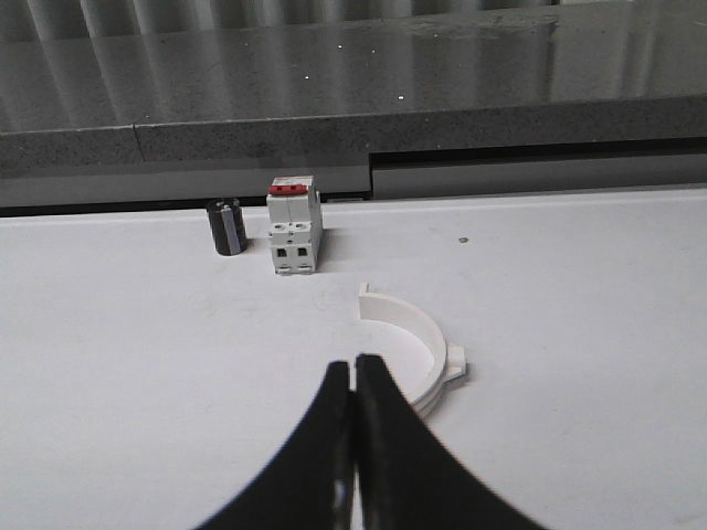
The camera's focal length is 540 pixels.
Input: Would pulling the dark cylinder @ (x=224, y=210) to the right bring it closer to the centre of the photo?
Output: yes
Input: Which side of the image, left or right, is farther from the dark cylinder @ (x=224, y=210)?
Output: right
